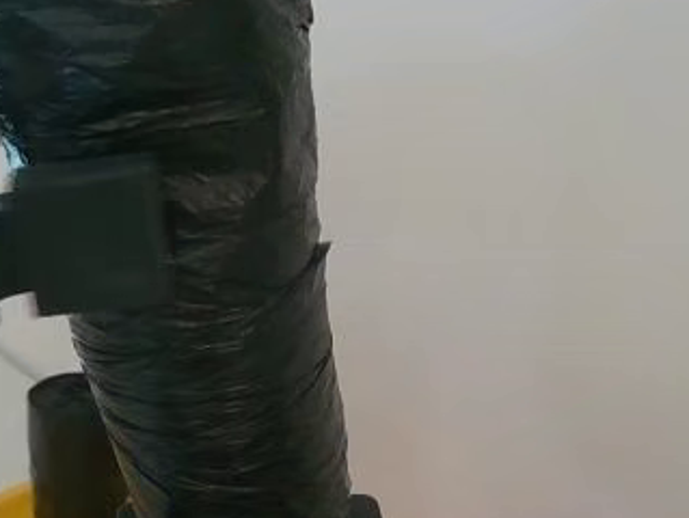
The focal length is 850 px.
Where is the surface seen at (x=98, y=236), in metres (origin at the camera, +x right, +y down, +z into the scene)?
(-0.033, -0.003, 0.110)

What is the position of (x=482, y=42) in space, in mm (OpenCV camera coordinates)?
(61, -98, 411)

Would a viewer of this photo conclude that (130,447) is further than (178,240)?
Yes

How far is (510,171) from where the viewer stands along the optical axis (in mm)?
412

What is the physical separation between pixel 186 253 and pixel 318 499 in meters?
0.06

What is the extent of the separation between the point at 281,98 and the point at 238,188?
0.01 m

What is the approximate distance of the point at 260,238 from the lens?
0.403ft

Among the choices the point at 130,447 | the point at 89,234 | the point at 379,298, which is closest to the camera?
the point at 89,234

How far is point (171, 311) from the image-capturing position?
0.405 feet

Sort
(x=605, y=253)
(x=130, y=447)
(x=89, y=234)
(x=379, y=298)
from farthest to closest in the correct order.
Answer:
(x=379, y=298)
(x=605, y=253)
(x=130, y=447)
(x=89, y=234)

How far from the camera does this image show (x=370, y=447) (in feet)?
1.64

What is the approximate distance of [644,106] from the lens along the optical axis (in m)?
0.37

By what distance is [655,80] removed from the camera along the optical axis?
36.4 cm

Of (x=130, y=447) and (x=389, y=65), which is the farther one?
(x=389, y=65)

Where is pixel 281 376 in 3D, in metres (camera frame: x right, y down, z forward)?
(-0.010, 0.019, 0.137)

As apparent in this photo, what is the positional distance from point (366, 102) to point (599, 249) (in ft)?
0.47

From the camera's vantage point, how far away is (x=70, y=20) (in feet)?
0.33

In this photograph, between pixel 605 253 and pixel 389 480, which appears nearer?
pixel 605 253

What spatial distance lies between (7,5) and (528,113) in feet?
1.07

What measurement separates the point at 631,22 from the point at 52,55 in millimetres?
308

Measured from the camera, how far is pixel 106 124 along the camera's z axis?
0.11 metres

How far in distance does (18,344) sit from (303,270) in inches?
24.23

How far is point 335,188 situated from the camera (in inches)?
19.12
